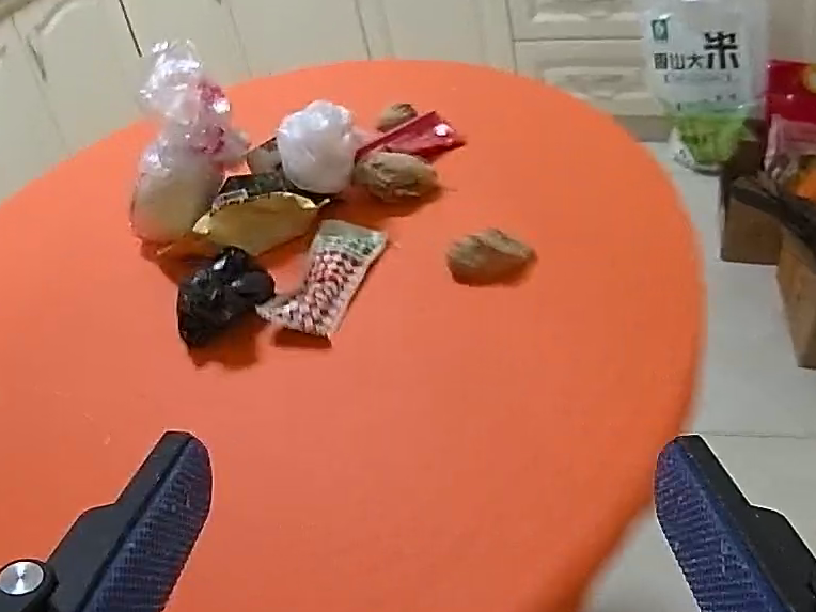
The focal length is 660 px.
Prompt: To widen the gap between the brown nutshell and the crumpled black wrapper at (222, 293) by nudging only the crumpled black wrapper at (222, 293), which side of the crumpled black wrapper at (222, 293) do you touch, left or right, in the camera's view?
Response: Right

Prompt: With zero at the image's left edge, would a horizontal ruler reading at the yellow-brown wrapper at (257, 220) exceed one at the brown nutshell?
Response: No

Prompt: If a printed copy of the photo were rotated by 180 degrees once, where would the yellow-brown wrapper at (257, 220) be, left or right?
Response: Right

